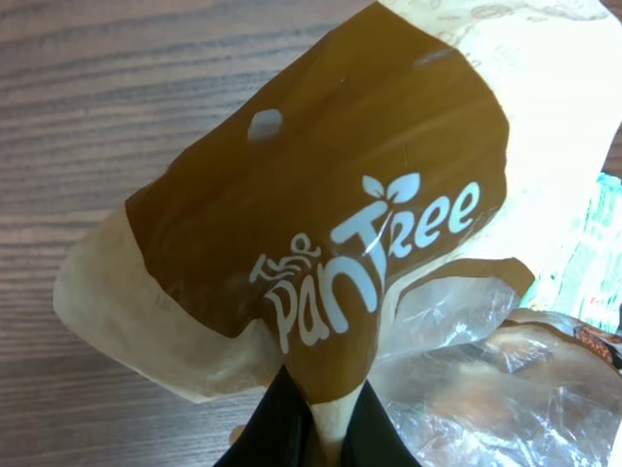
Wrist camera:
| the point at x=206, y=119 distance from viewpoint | 221 millimeters |
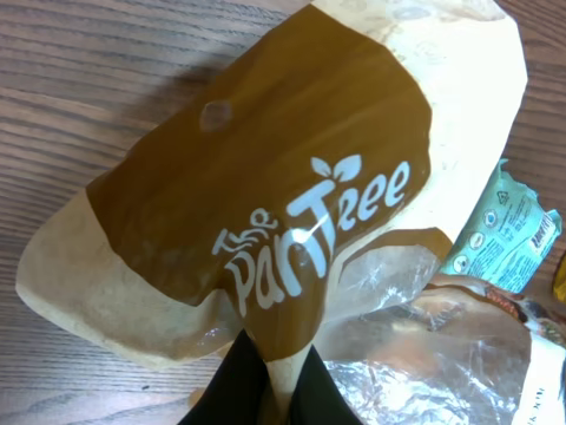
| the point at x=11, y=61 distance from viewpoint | 177 millimeters |
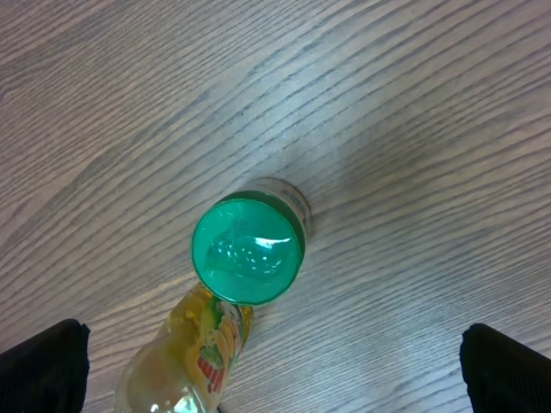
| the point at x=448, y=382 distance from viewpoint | 300 millimeters |
